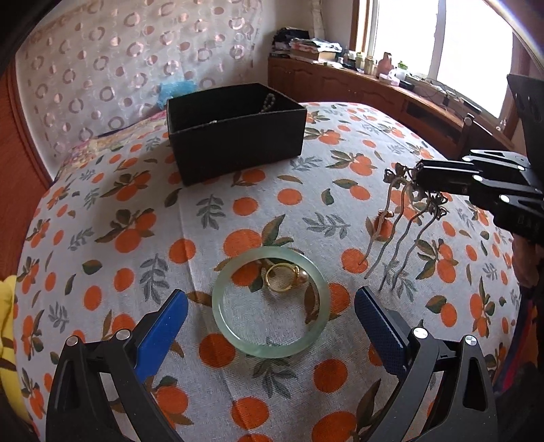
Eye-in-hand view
Which one is closer up, point (273,352) or point (145,118)? -> Point (273,352)
is point (109,141) behind point (291,150) depth-wise -> Yes
I'd like the distance from the camera to point (121,374). -> About 4.2 cm
How far into the scene is point (337,56), counting from the camera? -> About 126.1 cm
Straight-line distance, point (273,352) to point (291,150)? -> About 18.4 cm
Say how far point (316,155) is from point (109,141). -> About 126.3 cm
